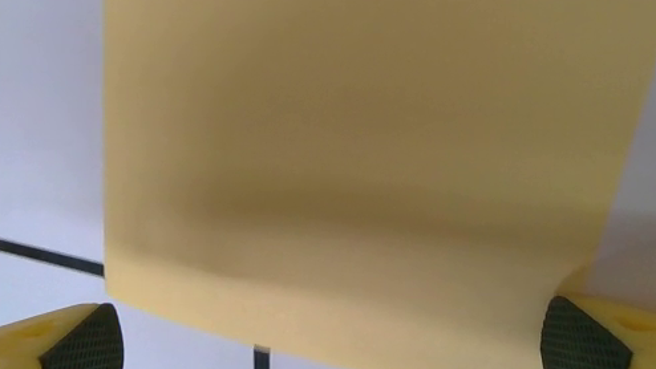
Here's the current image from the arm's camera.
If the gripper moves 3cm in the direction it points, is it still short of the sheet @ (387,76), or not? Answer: no
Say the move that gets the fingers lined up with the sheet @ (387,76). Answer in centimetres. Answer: right 1.0cm, up 4.1cm
